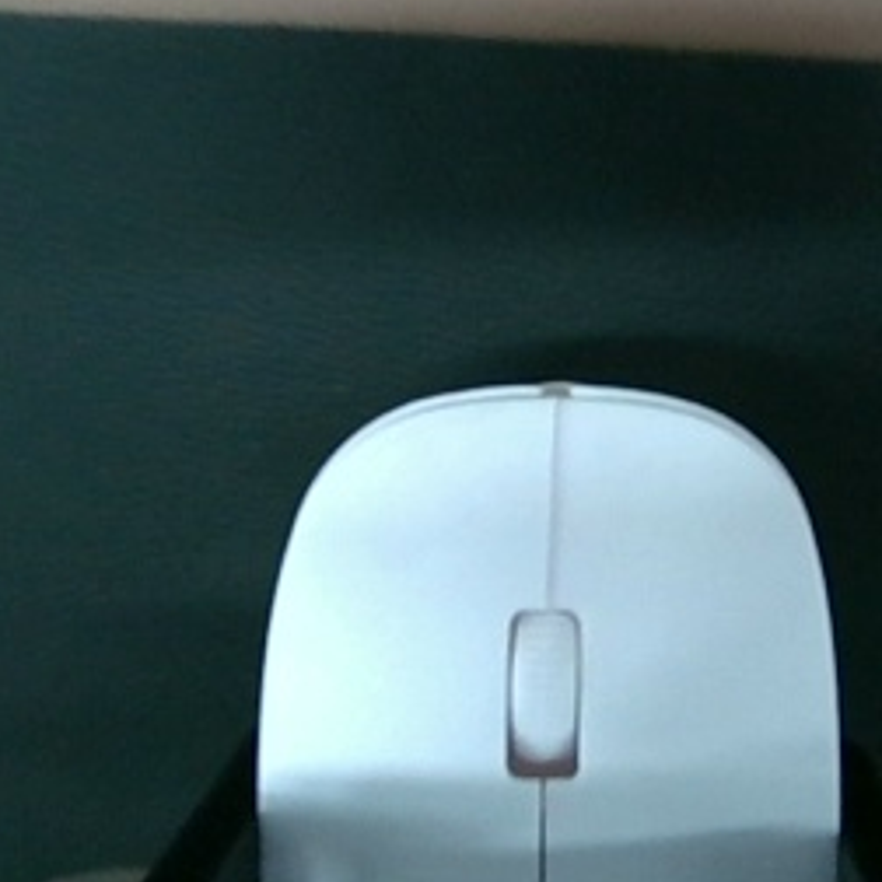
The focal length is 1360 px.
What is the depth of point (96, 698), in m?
0.193
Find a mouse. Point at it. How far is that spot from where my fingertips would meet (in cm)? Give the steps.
Where the fingertips would meet: at (555, 801), depth ≈ 16.4 cm
Mouse: at (547, 691), depth ≈ 13.5 cm
Forward = object depth − fingertip depth = 13.5 − 16.4 = -2.9 cm
Right of the fingertips ≈ 0.1 cm
Down from the fingertips ≈ -2.2 cm
Distance = √(forward² + right² + down²) = √((-2.9)² + 0.1² + (-2.2)²) = 3.6 cm
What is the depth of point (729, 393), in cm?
17.8
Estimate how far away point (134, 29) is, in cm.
16.7
